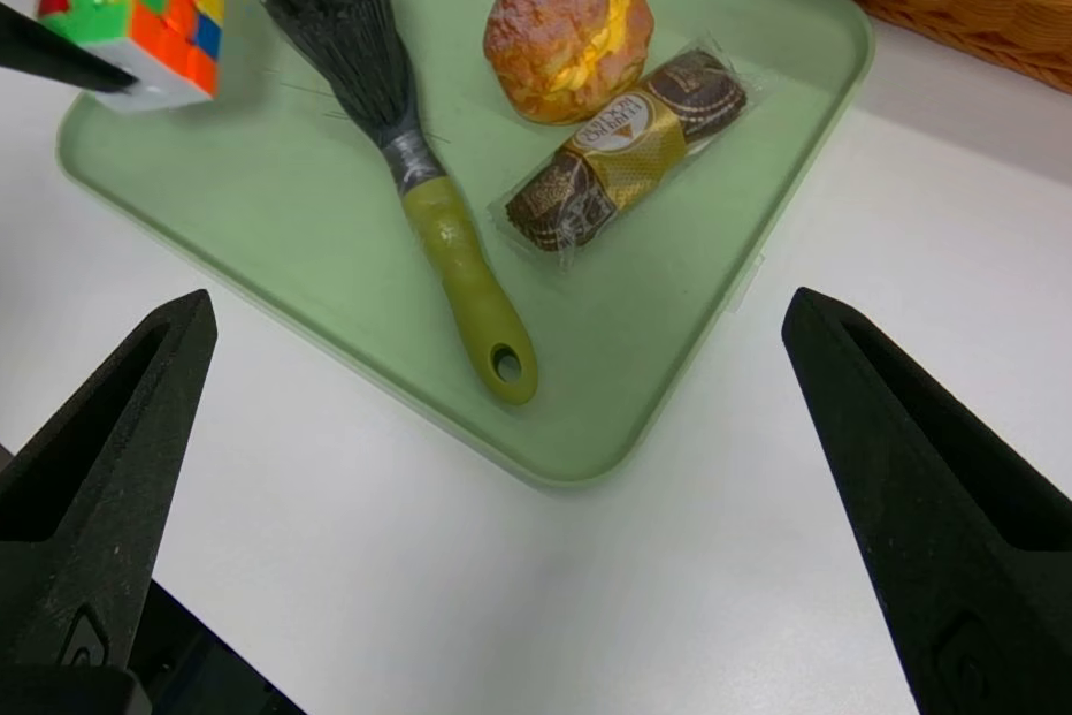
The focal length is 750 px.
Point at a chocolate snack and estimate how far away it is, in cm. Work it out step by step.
Location: (592, 181)
Edge pixels: (524, 235), (725, 67)
Span in the image = √((725 - 524)² + (235 - 67)²) = 262 px
True span ≈ 11.4 cm
Depth = focal length × true span / span in the image = 750 × 11.4 / 262 = 32.6 cm
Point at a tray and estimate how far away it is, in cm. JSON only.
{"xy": [245, 175], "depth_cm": 41.3}
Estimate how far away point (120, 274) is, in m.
0.419
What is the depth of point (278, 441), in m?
0.368
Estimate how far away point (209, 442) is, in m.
0.378
